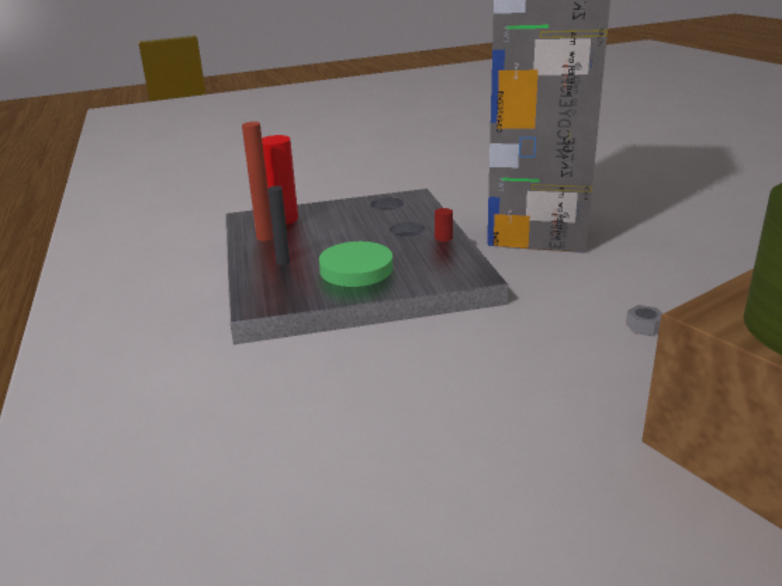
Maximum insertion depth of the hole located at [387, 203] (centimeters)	0.7 centimeters
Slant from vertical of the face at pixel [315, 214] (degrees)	90 deg
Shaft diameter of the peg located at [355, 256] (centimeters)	3.6 centimeters
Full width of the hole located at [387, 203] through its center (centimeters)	2.0 centimeters
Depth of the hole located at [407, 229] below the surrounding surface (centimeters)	0.6 centimeters
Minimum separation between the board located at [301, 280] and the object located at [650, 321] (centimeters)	5.1 centimeters
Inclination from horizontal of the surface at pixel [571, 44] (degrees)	90 deg
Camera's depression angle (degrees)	29 deg
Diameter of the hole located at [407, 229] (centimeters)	1.9 centimeters
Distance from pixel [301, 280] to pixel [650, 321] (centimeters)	15.4 centimeters
